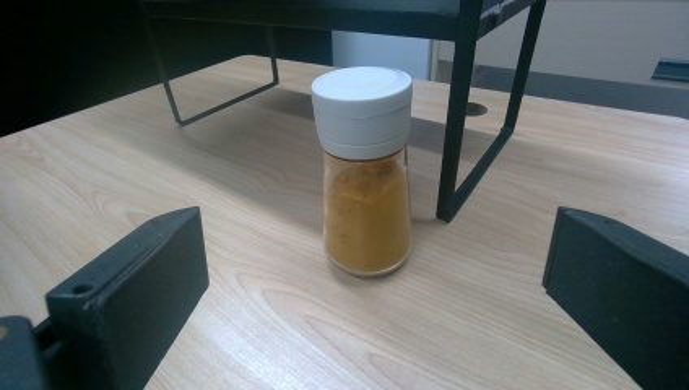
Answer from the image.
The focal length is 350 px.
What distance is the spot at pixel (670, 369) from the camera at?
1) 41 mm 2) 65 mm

2) 65 mm

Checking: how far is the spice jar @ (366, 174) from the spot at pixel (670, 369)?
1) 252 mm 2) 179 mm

2) 179 mm

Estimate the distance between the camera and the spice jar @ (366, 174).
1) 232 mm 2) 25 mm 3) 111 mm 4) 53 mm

1) 232 mm

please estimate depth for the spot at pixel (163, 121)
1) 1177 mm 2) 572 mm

2) 572 mm

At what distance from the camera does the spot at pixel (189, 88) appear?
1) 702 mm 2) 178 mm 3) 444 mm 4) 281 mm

1) 702 mm

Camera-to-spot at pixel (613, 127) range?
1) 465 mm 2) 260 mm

1) 465 mm

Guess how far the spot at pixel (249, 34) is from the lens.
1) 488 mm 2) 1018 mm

2) 1018 mm

